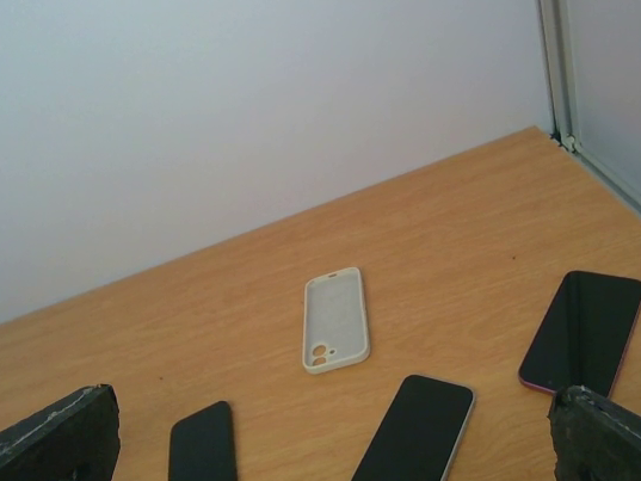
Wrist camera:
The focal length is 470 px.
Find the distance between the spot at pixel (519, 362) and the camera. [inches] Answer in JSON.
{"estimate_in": 16.4}

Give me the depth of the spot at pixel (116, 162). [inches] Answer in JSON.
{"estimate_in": 29.4}

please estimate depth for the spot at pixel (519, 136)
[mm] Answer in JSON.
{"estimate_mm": 722}

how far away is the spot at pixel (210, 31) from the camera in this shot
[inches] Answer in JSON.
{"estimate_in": 25.1}

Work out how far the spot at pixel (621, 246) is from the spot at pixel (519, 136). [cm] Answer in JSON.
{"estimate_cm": 30.0}

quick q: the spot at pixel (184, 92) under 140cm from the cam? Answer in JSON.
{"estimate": true}

